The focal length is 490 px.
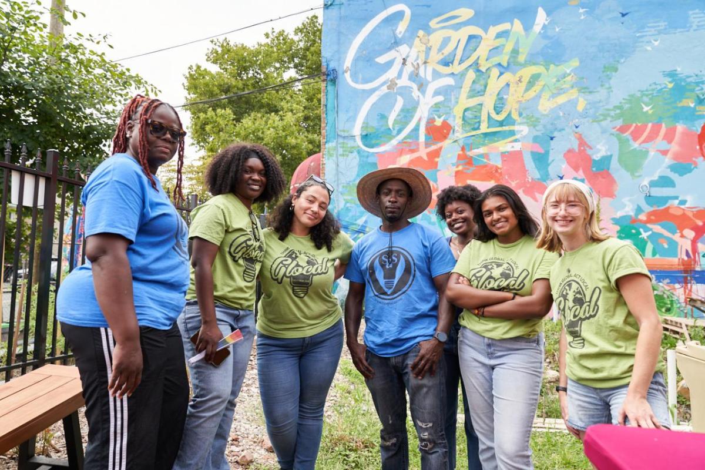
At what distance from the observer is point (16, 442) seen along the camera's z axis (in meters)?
2.32

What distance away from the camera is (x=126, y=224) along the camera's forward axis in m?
1.86

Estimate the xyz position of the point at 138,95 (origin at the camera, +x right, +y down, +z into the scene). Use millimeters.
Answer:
(-968, -630, 2215)

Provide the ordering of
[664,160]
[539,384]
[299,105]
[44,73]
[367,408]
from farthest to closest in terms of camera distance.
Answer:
[299,105] → [664,160] → [44,73] → [367,408] → [539,384]

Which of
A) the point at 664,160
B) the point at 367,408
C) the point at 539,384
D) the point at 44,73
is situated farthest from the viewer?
the point at 664,160

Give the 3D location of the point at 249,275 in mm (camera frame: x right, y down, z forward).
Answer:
(-582, 227, 2768)

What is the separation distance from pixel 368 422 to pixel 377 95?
21.8 feet

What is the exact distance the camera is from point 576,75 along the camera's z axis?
8.80 meters

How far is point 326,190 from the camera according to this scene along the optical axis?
3.15 meters

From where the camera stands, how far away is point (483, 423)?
267cm

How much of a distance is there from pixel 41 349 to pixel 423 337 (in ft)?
10.1

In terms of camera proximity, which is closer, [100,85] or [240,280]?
[240,280]

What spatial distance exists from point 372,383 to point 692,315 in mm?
7586

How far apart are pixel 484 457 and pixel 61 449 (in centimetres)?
334

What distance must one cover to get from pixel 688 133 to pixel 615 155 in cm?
122

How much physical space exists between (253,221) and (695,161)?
8555mm

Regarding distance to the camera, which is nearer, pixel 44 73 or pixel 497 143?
pixel 44 73

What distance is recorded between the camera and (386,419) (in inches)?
114

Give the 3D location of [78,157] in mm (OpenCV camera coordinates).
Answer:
(-4302, -1222, 7695)

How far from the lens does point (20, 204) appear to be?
12.0 ft

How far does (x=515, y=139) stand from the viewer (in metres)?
8.98

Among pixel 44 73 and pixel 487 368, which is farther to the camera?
pixel 44 73

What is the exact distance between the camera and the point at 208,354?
250cm
